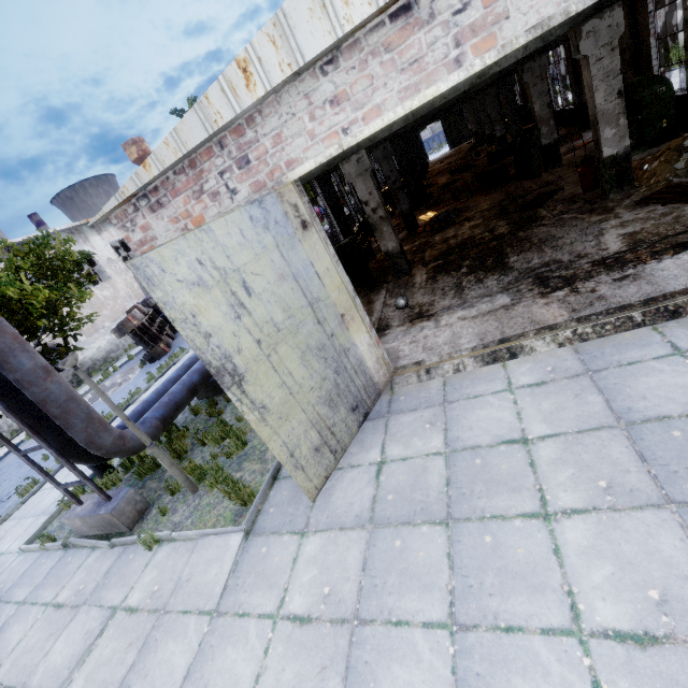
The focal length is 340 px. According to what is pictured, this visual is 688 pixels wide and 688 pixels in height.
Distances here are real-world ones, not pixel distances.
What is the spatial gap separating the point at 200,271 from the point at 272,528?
3.75 m

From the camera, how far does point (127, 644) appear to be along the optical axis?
179 inches

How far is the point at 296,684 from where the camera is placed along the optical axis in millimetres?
3277

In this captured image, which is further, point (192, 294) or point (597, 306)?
point (597, 306)

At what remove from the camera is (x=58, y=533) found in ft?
26.0

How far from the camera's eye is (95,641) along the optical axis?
480 cm

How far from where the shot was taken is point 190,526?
5.95 meters

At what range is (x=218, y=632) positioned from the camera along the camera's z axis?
13.4 ft

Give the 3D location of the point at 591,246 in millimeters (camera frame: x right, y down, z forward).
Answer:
(5290, -2077, 7344)

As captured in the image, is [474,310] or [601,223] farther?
[601,223]

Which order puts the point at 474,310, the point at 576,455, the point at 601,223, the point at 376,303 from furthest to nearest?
the point at 376,303, the point at 601,223, the point at 474,310, the point at 576,455

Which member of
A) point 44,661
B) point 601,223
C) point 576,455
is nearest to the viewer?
point 576,455

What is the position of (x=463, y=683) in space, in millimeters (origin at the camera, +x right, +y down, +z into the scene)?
(958, 2711, 2750)

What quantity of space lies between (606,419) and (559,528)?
1.51 m

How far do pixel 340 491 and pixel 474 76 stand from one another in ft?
32.2

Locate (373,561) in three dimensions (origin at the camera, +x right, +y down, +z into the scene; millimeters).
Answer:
(337, 2483, 3924)

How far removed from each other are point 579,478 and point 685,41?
13.4 meters

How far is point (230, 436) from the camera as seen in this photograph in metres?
7.81

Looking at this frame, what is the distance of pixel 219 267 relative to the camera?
13.6 feet

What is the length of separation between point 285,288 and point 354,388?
6.73 ft

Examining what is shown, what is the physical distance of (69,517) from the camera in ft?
22.9

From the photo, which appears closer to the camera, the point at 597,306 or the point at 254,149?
the point at 254,149

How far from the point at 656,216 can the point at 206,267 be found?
8.85 meters
